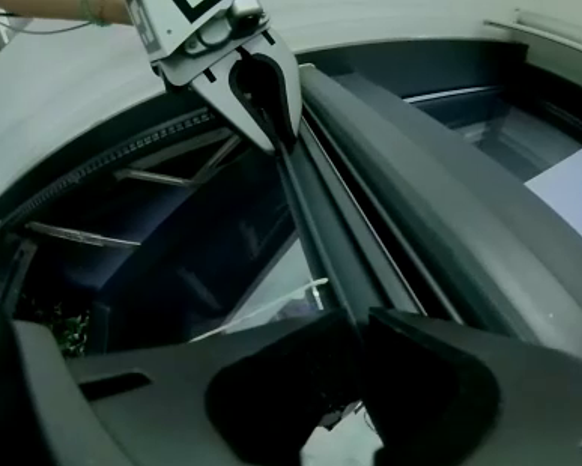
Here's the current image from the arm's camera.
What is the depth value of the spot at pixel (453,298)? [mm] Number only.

97

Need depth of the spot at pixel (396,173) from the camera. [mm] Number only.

127

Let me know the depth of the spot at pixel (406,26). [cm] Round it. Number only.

31

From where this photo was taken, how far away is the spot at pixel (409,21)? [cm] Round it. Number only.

31

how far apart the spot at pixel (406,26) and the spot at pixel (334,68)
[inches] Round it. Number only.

8

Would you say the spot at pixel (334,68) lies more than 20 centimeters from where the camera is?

yes

